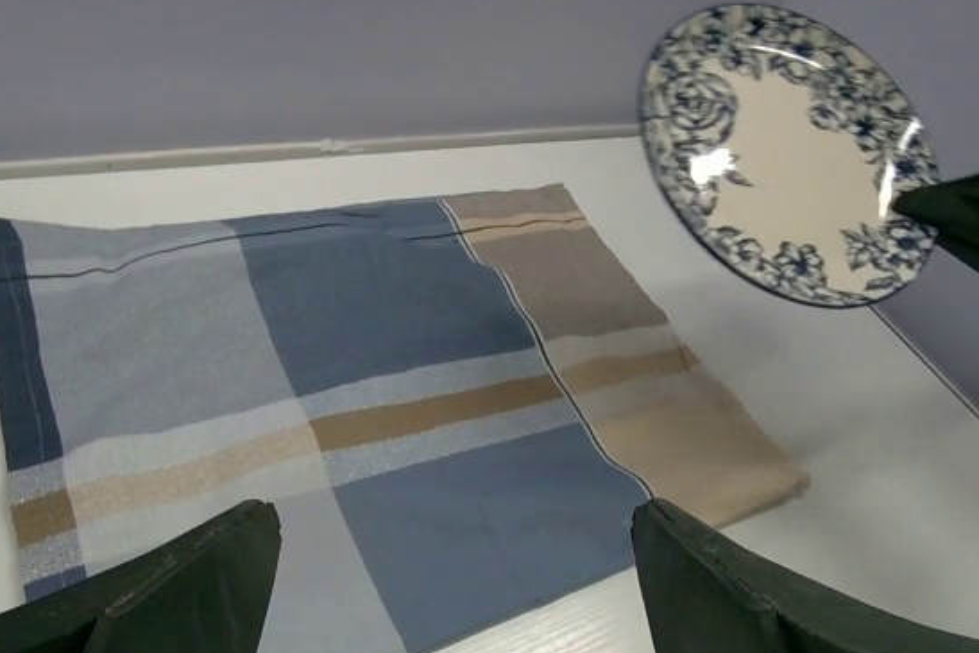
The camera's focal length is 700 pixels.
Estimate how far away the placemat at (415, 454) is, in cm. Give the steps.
True span ~ 55.4 cm
Opposite edges: (9, 477), (765, 436)
Span in the image = sqrt((765 - 9)**2 + (477 - 436)**2) = 757 px
Depth = focal length * true span / span in the image = 700 * 55.4 / 757 = 51.2 cm
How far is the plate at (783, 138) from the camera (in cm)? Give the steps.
True span ~ 21.0 cm
Opposite edges: (668, 32), (914, 278)
Span in the image = sqrt((914 - 668)**2 + (278 - 32)**2) = 348 px
Depth = focal length * true span / span in the image = 700 * 21.0 / 348 = 42.2 cm
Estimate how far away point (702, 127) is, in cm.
42.1
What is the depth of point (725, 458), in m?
0.568
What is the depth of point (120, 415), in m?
0.454
